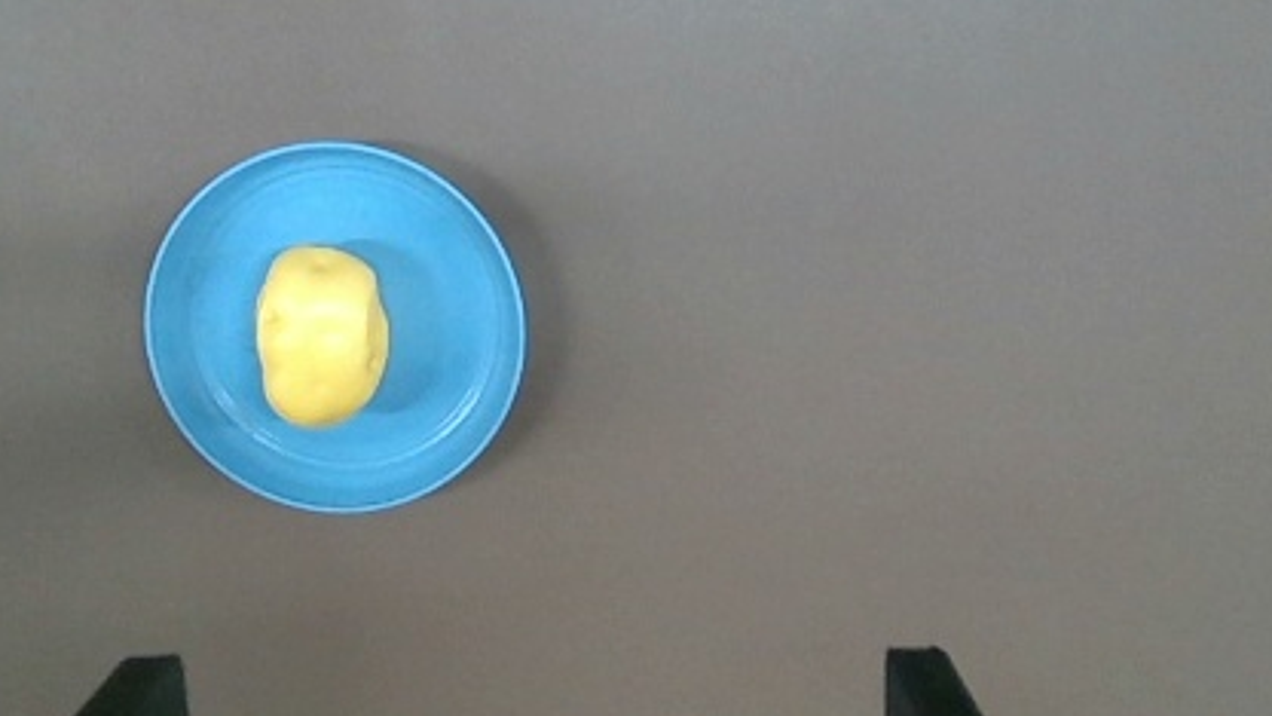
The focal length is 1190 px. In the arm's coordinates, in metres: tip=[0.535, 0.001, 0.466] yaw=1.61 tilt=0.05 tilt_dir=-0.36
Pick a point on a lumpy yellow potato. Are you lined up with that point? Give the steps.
Lumpy yellow potato: pixel (319, 313)
Where the gripper would land: (604, 210)
Gap right in the image ≈ -0.140 m
Gap up in the image ≈ -0.043 m
Image right, in the arm's axes = (cos(yaw), sin(yaw)) = (cos(1.61), sin(1.61)) = (-0.039, 0.999)
Image up, in the arm's axes = (-sin(yaw), cos(yaw)) = (-0.999, -0.039)
Move = gap right * image right + gap up * image up = -0.140 * (-0.039, 0.999) + (-0.043) * (-0.999, -0.039) = (0.048, -0.138) m
New position = tip + move = (0.535, 0.001) + (0.048, -0.138) = (0.583, -0.137) m
Length of the move = sqrt(0.048^2 + (-0.138)^2) = 0.146 m
Lined up (within 0.02 m)? 0.146 >= 0.02, so no
